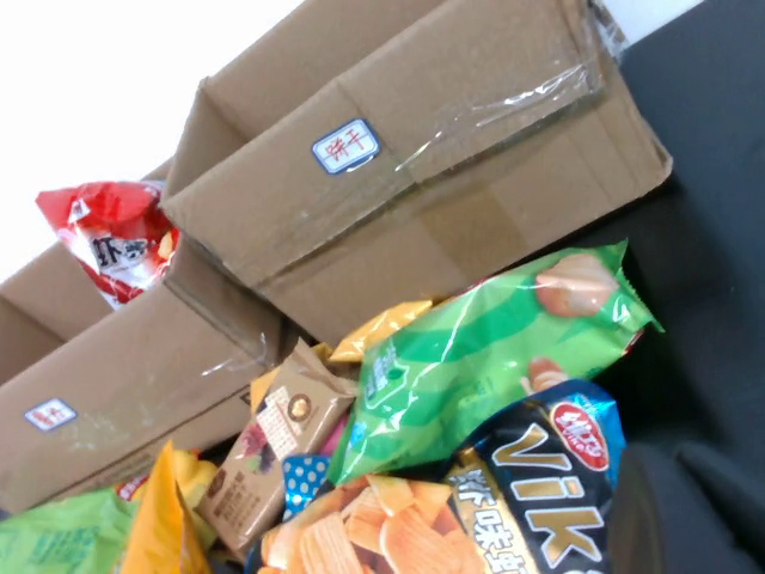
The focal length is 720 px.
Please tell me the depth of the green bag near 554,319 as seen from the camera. Around 362 millimetres.
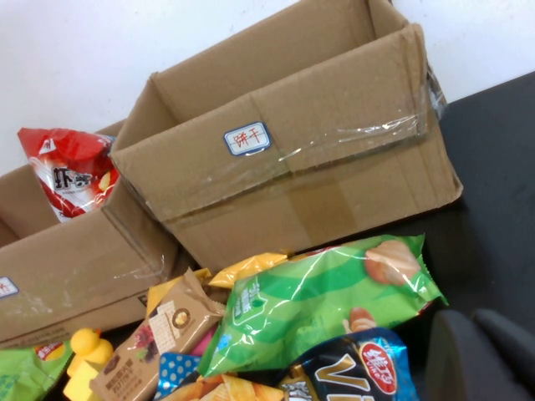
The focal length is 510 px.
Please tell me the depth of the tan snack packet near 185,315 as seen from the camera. Around 452 millimetres.
